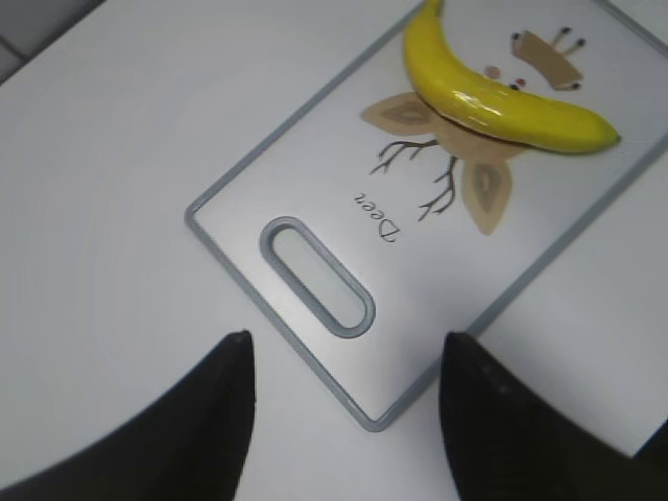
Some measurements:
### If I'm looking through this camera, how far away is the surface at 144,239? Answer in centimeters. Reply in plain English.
The camera depth at the surface at 144,239 is 41.2 centimeters.

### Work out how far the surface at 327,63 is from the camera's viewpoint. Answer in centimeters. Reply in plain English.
Measured from the camera, the surface at 327,63 is 42.9 centimeters away.

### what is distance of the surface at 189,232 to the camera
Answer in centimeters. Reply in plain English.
Along the camera's viewing axis, the surface at 189,232 is 41.0 centimeters out.

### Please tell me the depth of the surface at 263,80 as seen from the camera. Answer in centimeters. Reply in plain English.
The distance between the lens and the surface at 263,80 is 43.2 centimeters.

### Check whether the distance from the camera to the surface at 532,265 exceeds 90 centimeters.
No.

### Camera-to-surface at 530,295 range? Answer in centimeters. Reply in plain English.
The surface at 530,295 has a depth from the camera of 37.7 centimeters.

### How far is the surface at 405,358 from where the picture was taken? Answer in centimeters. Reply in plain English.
The camera depth at the surface at 405,358 is 37.0 centimeters.

